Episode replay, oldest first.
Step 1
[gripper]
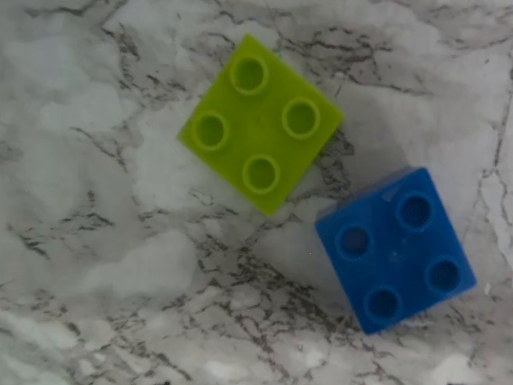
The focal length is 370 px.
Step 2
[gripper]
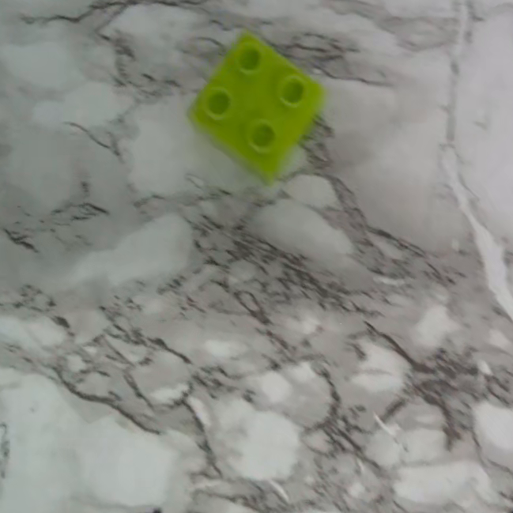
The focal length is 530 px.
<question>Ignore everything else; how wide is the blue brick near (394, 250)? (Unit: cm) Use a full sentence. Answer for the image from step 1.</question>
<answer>For the blue brick near (394, 250), the width is 3.1 cm.</answer>
